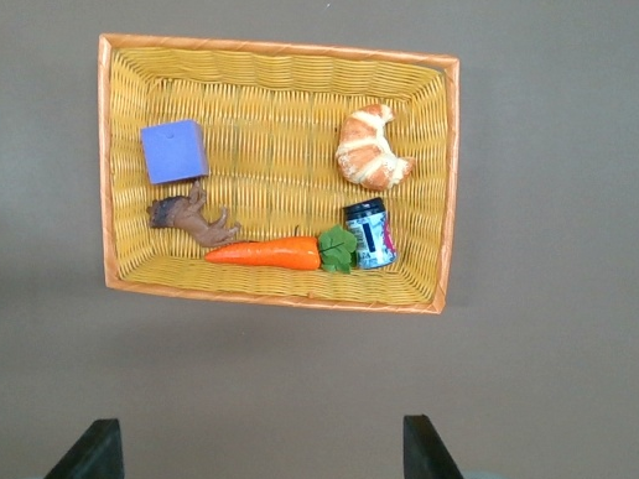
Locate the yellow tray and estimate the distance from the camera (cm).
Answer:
(275, 50), 50.8 cm

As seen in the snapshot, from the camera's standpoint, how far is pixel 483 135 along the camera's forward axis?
1.926ft

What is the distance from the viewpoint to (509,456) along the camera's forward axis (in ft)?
2.060

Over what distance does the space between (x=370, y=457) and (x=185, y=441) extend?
0.796ft

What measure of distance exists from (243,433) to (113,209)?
326 millimetres

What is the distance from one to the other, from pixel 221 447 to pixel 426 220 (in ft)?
1.276

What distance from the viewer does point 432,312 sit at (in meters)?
0.551

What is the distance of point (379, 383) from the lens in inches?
24.05

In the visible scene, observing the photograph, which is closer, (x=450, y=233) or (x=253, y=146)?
(x=450, y=233)

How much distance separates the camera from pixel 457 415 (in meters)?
0.620

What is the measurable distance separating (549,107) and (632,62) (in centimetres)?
10.7

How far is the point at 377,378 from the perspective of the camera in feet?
2.001

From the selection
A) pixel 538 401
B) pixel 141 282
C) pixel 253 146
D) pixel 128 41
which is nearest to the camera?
pixel 128 41

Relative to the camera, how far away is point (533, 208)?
597 mm

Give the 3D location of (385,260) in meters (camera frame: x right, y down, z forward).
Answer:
(0.076, 0.025, 0.560)

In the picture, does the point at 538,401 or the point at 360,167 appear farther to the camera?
the point at 538,401

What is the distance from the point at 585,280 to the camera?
60.8 cm

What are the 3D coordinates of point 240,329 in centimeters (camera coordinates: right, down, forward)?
(-9.9, 11.4, 59.8)
